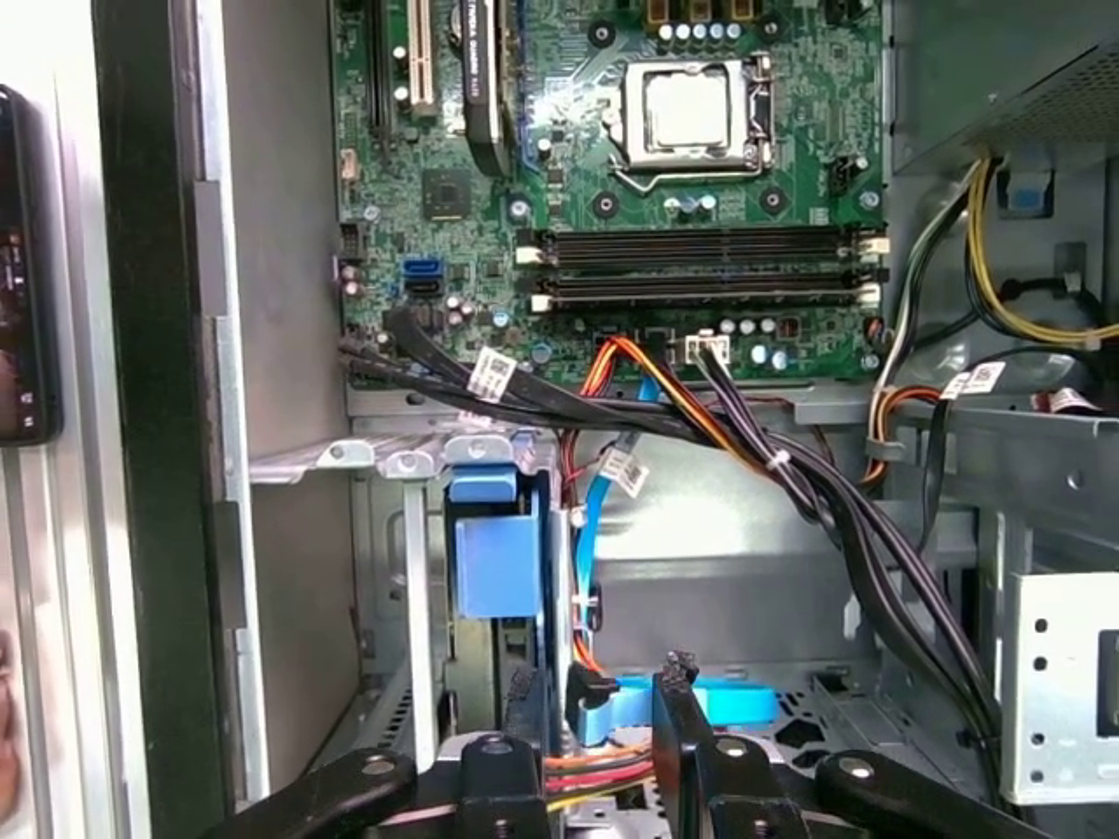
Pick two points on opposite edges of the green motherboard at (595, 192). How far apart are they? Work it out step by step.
Physical size ≈ 24.4 cm
Edge pixels: (338, 192), (882, 192)
Size in pixels = 882 - 338 = 544 px
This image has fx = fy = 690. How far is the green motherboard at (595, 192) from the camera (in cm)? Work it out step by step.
Distance = focal length * physical size / size in pixels = 690 * 24.4 / 544 = 30.9 cm
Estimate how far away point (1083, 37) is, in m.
0.200
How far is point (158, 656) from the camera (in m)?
0.163
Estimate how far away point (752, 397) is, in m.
0.323
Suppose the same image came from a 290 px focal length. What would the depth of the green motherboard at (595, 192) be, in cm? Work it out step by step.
Distance = focal length * physical size / size in pixels = 290 * 24.4 / 544 = 13.0 cm
